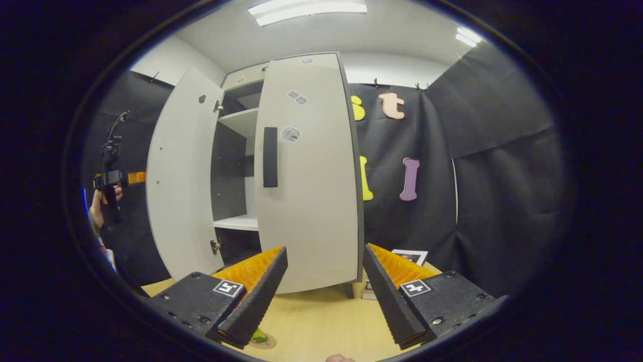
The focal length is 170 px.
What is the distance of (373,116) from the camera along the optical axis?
0.909 m

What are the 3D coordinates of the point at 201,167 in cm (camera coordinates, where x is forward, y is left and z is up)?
(43.1, 41.1, 6.6)

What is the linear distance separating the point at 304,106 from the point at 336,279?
56.4 cm

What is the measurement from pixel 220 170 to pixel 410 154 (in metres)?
0.994

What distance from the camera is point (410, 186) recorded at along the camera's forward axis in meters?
0.858

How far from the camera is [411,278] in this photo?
0.077 m

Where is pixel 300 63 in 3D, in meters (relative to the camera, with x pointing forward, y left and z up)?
(0.401, 0.077, 0.474)

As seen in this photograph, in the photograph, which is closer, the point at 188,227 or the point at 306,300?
the point at 188,227

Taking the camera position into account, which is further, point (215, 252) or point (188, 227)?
point (215, 252)

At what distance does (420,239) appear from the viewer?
84.7 centimetres

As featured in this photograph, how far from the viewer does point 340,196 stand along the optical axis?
40.4cm

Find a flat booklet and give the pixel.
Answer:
(410, 257)

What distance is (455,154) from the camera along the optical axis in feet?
2.373

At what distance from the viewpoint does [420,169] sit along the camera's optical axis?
2.775ft

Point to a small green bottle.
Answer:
(259, 337)

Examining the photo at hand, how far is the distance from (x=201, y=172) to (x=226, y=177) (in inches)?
6.47

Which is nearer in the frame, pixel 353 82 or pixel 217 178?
pixel 217 178

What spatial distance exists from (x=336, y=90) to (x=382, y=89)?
31.22 inches

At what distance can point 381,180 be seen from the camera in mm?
875
